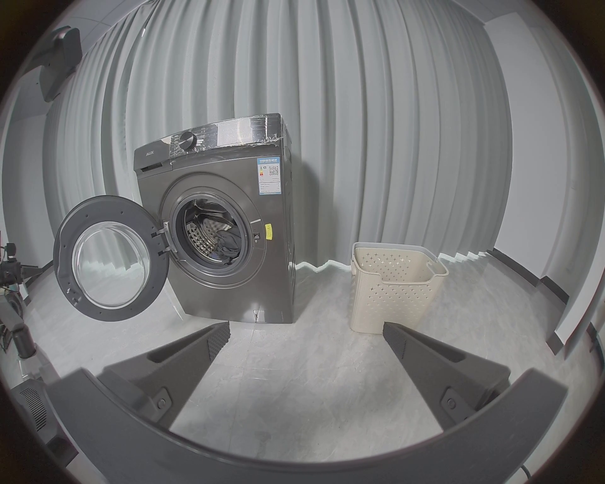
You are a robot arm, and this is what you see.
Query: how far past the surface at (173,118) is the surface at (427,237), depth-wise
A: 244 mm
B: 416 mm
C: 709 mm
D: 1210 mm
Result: B
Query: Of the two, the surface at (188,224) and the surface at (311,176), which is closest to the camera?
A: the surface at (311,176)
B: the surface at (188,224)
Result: B
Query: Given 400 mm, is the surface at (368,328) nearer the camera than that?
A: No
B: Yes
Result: A
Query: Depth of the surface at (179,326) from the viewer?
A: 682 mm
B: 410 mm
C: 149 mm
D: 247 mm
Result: A
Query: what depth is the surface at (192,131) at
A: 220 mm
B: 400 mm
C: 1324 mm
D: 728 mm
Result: B
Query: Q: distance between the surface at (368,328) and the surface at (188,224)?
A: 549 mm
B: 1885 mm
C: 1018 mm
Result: C
